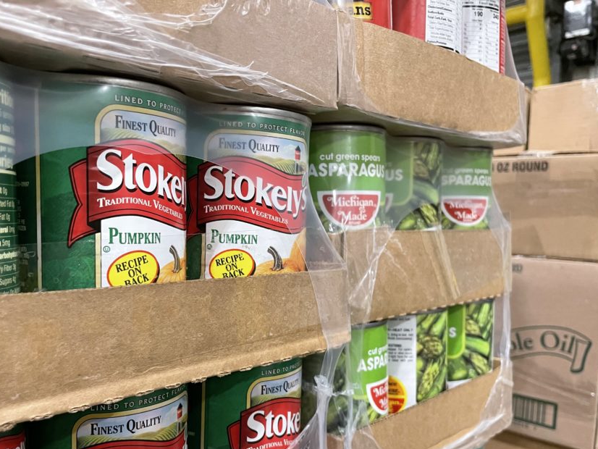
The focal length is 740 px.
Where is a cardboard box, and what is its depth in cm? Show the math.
Pixel: (423, 88)
Opposite edges: (339, 60), (525, 124)
Size in the image = sqrt((525 - 339)^2 + (124 - 60)^2) = 197 px
Actual size ≈ 14.7 cm
Distance from the camera = focal length * actual size / size in the image = 740 * 14.7 / 197 = 55.2 cm
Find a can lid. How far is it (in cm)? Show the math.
Pixel: (257, 113)
Opposite edges: (199, 108), (311, 122)
Size in the image = sqrt((311 - 199)^2 + (122 - 108)^2) = 113 px
Actual size ≈ 7.0 cm
Distance from the camera = focal length * actual size / size in the image = 740 * 7.0 / 113 = 45.8 cm
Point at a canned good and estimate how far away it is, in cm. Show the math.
Pixel: (110, 183)
Opposite edges: (106, 78), (114, 285)
Size in the image = sqrt((114 - 106)^2 + (285 - 78)^2) = 207 px
Actual size ≈ 11.0 cm
Distance from the camera = focal length * actual size / size in the image = 740 * 11.0 / 207 = 39.3 cm
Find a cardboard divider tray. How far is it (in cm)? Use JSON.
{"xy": [418, 441], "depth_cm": 60.0}
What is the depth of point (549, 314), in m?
0.804
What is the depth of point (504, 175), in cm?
84.7
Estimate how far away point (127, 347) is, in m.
0.387
